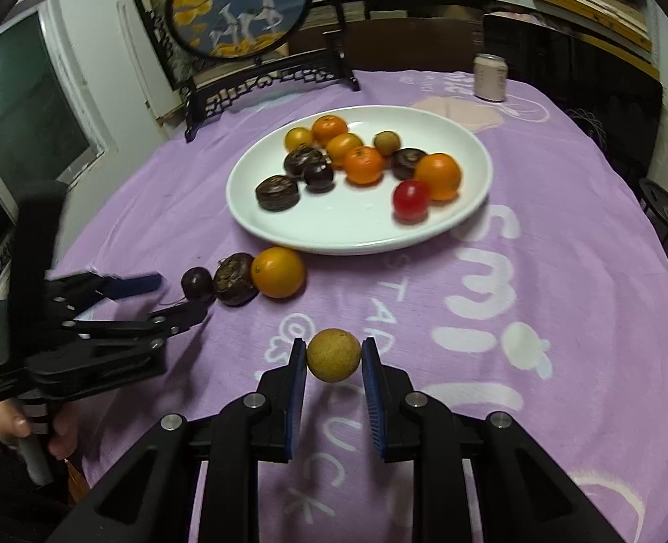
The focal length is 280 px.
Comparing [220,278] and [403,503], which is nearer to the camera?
[403,503]

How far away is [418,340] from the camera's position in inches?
6.44

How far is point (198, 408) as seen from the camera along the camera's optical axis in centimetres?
15.7

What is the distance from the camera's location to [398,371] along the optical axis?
0.092 metres

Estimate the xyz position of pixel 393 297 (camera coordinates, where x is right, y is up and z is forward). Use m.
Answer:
(0.040, -0.017, 0.187)

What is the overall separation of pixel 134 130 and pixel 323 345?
1572mm

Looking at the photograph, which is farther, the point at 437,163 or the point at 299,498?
the point at 437,163

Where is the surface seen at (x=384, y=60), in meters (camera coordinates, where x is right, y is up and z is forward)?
(0.214, 0.905, 0.940)

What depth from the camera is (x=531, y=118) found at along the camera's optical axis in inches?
12.78

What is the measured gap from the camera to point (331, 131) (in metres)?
0.296

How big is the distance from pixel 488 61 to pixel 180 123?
1.594 meters

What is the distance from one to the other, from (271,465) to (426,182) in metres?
0.226

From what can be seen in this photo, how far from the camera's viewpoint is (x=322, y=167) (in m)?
0.252

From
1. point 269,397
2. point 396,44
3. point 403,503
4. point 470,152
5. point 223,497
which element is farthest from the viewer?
point 396,44

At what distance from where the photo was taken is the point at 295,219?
24.5 cm

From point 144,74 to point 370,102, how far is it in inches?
54.54

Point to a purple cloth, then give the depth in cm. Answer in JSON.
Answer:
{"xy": [546, 215], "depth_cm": 20.0}

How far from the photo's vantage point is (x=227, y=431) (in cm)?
6.2
